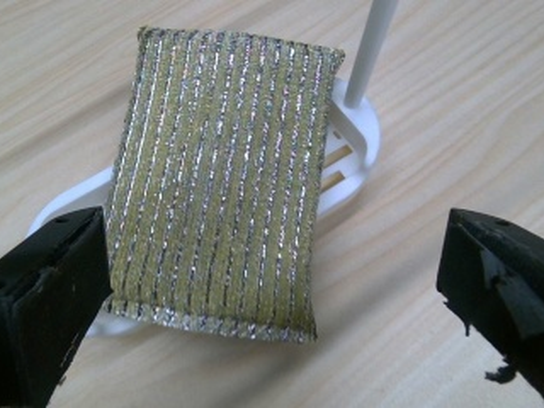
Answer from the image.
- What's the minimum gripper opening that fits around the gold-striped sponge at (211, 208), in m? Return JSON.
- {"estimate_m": 0.086}
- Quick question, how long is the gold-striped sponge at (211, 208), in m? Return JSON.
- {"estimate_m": 0.126}
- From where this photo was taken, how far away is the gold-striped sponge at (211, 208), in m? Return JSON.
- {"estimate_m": 0.149}
